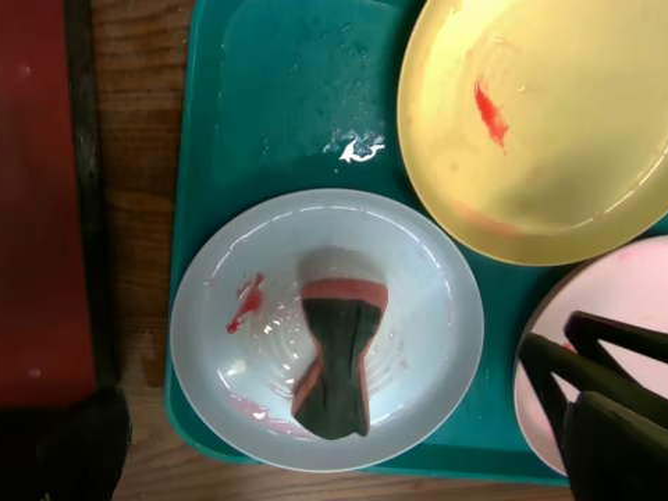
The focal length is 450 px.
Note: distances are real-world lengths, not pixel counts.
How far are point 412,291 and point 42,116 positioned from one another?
23.0cm

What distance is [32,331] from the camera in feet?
0.909

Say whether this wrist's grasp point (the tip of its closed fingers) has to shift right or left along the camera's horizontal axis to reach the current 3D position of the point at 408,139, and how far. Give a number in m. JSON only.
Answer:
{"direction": "right", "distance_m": 0.037}

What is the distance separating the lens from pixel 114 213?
0.873ft

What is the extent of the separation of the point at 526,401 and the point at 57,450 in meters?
0.301

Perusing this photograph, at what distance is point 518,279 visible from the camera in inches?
11.41

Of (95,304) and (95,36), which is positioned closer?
(95,36)

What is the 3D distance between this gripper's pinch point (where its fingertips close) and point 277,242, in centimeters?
18.2

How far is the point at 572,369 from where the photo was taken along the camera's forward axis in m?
0.176

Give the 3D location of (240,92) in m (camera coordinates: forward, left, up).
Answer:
(0.249, 0.051, 0.086)

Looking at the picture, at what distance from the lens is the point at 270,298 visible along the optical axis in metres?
0.280

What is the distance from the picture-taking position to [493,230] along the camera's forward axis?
0.887 ft

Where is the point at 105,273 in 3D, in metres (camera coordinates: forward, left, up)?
(0.273, 0.136, -0.014)

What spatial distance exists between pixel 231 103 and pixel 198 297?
0.372ft

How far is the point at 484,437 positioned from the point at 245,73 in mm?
292

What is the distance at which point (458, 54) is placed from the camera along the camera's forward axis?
0.771 ft

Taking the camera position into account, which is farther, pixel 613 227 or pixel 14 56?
pixel 613 227

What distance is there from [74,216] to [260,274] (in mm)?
109

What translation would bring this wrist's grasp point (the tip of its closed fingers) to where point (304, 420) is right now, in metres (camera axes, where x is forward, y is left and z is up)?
(0.180, 0.021, -0.070)

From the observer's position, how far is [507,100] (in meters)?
0.250

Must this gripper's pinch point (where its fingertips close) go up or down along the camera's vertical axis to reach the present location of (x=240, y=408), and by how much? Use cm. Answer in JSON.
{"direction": "down", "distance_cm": 6.9}

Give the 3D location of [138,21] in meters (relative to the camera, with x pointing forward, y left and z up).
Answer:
(0.239, 0.102, 0.120)

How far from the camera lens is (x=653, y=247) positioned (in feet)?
0.895

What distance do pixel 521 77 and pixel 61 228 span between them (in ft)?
0.894
